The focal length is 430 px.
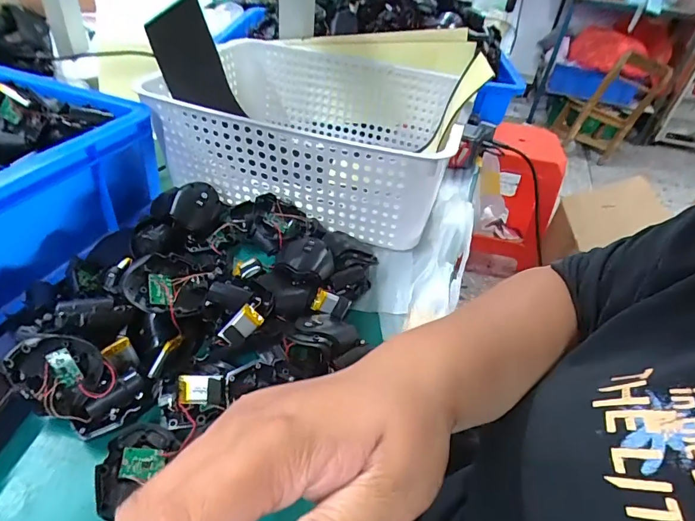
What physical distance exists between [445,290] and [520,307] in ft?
0.539

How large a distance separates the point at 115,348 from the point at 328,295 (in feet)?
0.556

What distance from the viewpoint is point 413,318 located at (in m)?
0.407

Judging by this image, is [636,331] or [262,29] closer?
[636,331]

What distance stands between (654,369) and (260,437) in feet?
0.576

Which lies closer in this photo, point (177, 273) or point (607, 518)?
point (607, 518)

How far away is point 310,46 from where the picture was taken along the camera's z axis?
2.078 ft

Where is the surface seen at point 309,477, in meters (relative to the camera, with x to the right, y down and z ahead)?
(-0.012, 0.069, 0.136)

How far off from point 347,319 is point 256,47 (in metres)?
0.448

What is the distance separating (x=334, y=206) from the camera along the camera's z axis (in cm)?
45.6

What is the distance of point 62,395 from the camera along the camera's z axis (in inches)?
11.80

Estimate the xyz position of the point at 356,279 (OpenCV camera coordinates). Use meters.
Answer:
(0.009, 0.018, 0.412)

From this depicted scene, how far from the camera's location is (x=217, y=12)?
88.5 centimetres

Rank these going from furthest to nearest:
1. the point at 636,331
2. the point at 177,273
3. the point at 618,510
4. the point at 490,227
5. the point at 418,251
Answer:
1. the point at 490,227
2. the point at 418,251
3. the point at 177,273
4. the point at 636,331
5. the point at 618,510

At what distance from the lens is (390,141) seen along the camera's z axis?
64.9 centimetres

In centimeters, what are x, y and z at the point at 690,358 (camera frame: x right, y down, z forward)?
(14.7, 4.2, 18.3)

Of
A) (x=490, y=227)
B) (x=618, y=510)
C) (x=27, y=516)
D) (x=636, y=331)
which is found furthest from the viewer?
(x=490, y=227)

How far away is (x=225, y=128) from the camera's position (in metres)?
0.431

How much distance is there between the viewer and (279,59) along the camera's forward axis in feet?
2.038

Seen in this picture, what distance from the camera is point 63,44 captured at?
0.758 metres

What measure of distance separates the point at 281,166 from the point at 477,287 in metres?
1.319

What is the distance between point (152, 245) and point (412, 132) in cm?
40.7

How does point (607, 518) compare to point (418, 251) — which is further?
point (418, 251)
